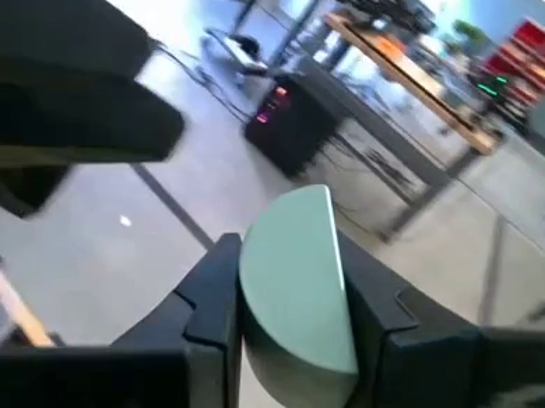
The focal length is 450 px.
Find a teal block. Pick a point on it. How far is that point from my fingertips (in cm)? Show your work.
Where the fingertips would meet: pixel (275, 252), depth ≈ 10.9 cm
Teal block: pixel (296, 270), depth ≈ 8.2 cm
Ahead = object depth − fingertip depth = 8.2 − 10.9 = -2.7 cm
Right of the fingertips ≈ 0.1 cm
Down from the fingertips ≈ -0.1 cm
Straight-line distance = √(ahead² + right² + down²) = √((-2.7)² + 0.1² + (-0.1)²) = 2.7 cm
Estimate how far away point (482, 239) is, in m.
4.009
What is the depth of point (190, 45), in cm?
365.5
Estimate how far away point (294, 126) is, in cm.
291.6
